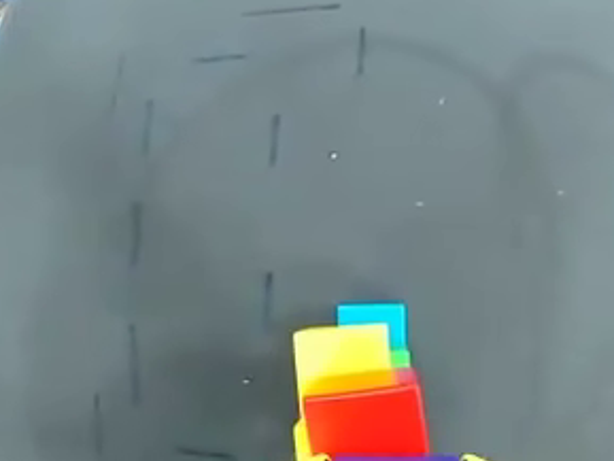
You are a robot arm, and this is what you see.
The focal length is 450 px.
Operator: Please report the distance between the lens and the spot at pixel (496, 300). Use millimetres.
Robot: 214 mm
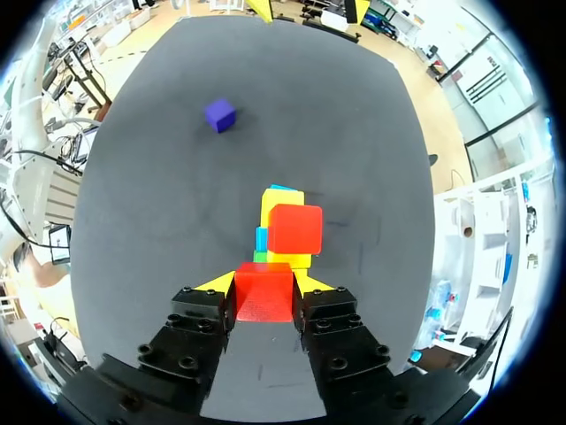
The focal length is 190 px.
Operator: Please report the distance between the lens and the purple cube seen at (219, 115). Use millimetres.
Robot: 209 mm
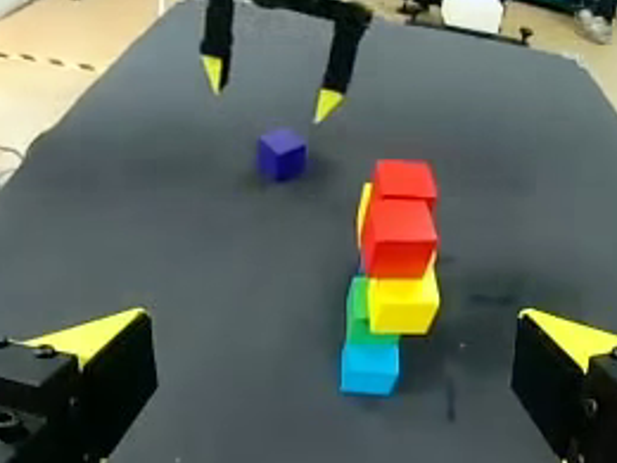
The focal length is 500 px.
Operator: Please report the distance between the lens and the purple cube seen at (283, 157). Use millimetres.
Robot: 424 mm
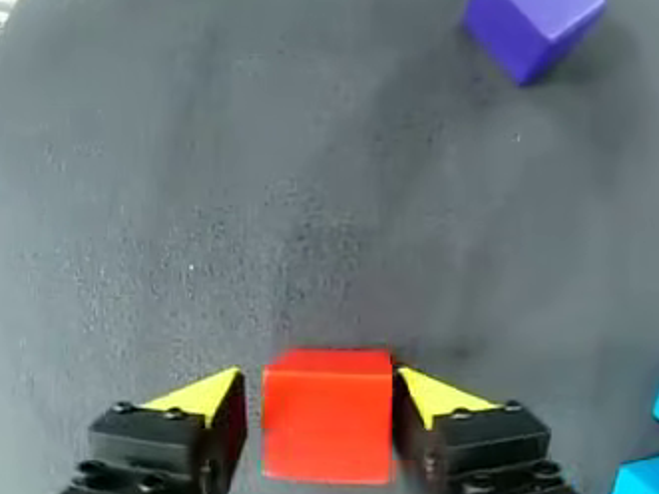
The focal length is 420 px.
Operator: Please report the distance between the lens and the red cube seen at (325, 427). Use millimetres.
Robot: 88 mm
